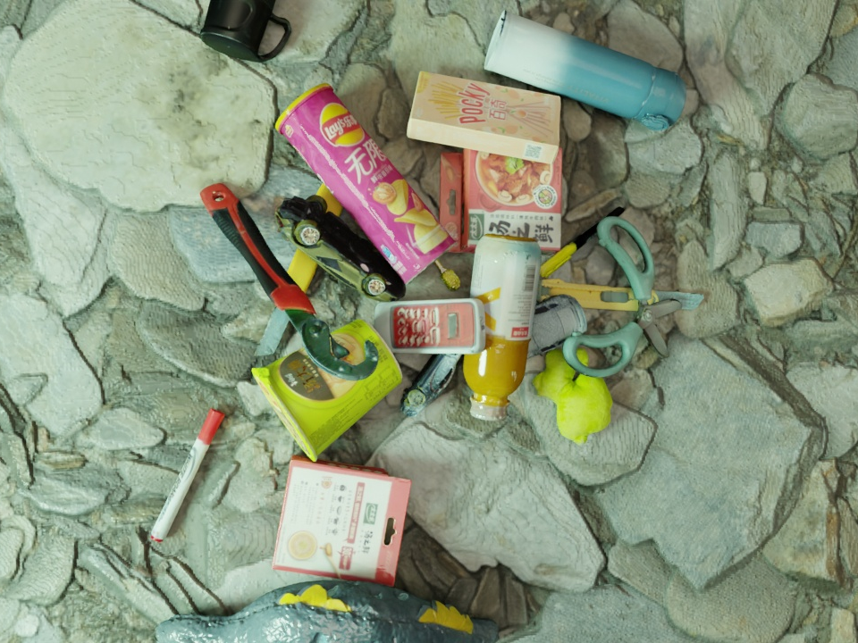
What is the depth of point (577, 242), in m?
0.903
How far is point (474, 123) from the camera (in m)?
0.854
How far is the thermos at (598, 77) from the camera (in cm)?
89.1
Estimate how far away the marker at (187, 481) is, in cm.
84.7
